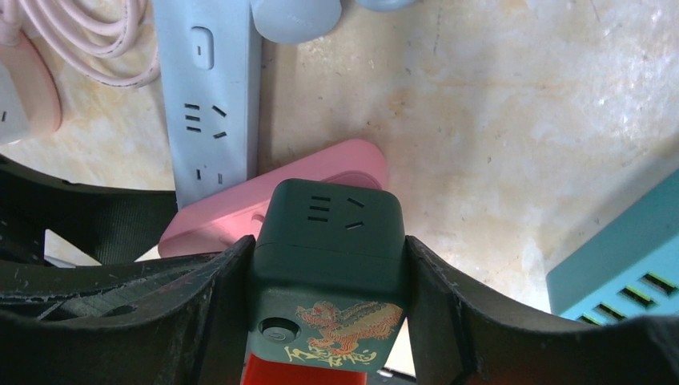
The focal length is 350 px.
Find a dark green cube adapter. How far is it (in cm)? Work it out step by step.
Position in the image: (328, 268)
Opposite edges: (251, 266), (407, 284)
Span in pixels = sqrt((407 - 251)^2 + (284 - 266)^2) = 157 px
Real span ≈ 5.2 cm
Depth = focal length * real span / span in pixels = 350 * 5.2 / 157 = 11.6 cm
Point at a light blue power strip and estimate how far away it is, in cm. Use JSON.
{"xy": [614, 282], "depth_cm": 13.4}
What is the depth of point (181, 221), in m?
0.19
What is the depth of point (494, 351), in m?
0.06
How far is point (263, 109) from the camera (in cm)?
19.9
